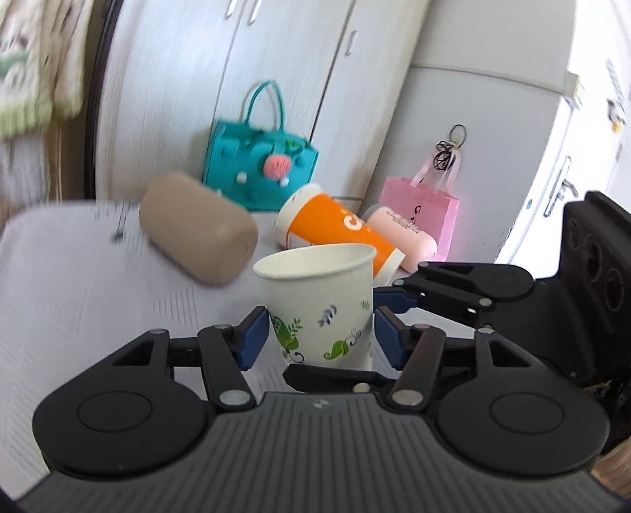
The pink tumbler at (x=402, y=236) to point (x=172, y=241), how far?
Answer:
29.0 cm
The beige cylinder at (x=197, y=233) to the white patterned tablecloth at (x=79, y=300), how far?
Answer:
12.3 cm
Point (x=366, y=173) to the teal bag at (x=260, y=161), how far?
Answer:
60.9 cm
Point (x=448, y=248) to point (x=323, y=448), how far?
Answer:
95.7 cm
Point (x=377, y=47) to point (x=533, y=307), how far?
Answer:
109.8 cm
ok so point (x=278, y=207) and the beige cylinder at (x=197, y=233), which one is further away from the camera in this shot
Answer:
Point (x=278, y=207)
